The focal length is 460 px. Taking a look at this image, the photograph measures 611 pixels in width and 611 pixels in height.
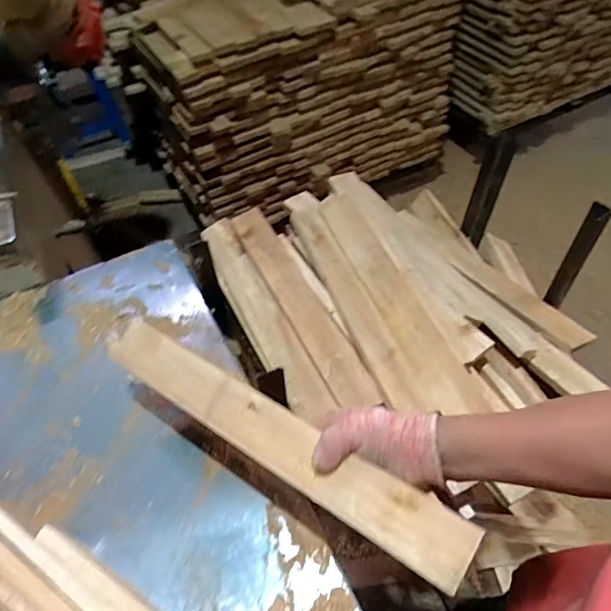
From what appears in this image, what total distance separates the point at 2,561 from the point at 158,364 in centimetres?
26.1

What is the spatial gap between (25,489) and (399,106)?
5.868ft

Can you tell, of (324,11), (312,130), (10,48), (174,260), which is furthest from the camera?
(312,130)

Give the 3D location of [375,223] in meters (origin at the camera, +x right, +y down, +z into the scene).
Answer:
(0.136, -0.161, 0.907)

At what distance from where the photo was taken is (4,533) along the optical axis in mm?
520

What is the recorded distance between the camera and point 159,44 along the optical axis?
58.43 inches

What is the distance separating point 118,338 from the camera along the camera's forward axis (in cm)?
60.5

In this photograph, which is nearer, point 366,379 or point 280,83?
point 366,379

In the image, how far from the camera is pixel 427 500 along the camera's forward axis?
1.430ft

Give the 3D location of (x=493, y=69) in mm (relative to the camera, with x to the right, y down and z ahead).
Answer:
(801, -1005, 1973)

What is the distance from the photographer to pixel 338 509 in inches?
17.98

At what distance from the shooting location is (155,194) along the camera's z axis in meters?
2.35

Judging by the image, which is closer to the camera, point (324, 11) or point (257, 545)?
point (257, 545)

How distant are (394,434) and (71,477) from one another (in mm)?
442

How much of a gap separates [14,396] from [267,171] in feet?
3.95

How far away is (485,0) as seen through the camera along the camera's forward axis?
183.1cm

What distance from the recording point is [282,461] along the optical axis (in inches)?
19.44

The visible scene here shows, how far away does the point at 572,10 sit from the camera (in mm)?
1859

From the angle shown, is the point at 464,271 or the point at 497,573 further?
the point at 497,573

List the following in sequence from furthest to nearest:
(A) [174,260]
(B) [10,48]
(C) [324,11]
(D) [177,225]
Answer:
(D) [177,225] → (C) [324,11] → (B) [10,48] → (A) [174,260]

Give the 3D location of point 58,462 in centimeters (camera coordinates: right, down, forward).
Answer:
(-33.8, 21.4, 63.4)

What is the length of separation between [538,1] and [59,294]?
6.320ft

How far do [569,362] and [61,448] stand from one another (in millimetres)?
832
